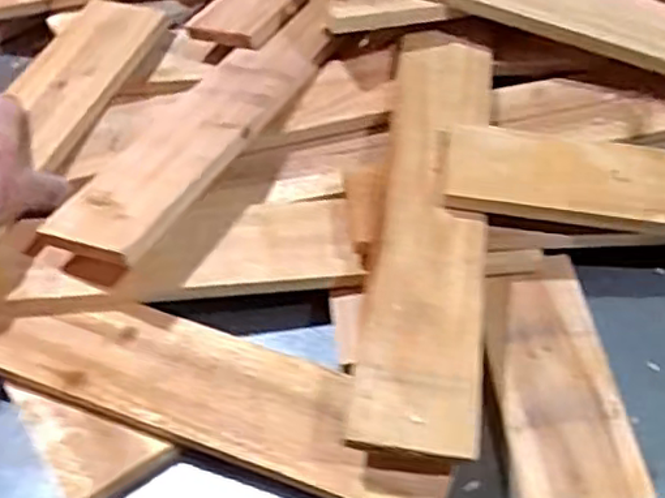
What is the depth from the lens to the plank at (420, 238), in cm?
56.5
